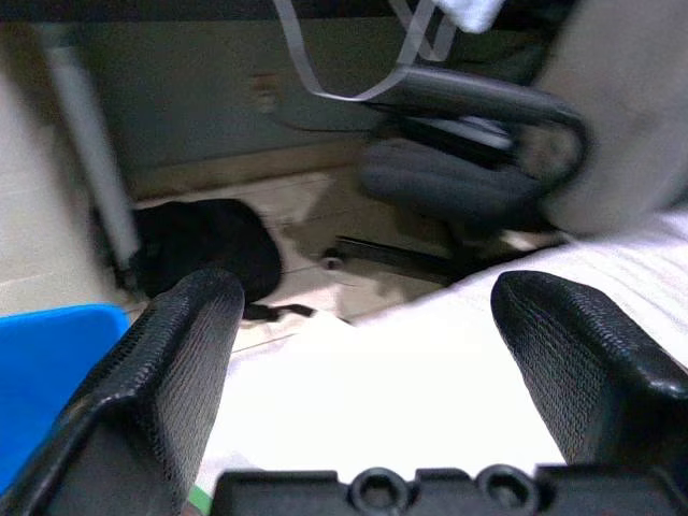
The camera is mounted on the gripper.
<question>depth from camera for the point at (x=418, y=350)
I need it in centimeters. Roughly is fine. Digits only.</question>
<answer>40</answer>
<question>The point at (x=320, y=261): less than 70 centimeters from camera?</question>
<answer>No.</answer>
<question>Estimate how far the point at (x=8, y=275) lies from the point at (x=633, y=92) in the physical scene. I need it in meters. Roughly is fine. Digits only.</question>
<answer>0.98</answer>
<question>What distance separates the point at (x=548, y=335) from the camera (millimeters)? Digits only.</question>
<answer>79</answer>
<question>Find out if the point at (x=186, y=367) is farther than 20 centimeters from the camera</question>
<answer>No.</answer>
